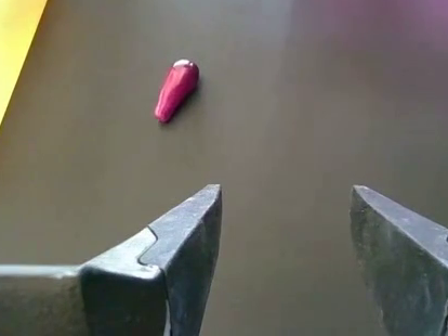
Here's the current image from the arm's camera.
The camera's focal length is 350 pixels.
length (the small purple eggplant located at 175,89) (m): 0.057
the small purple eggplant located at 175,89 camera range (m): 0.293
width of the small purple eggplant located at 175,89 in scene (m): 0.023
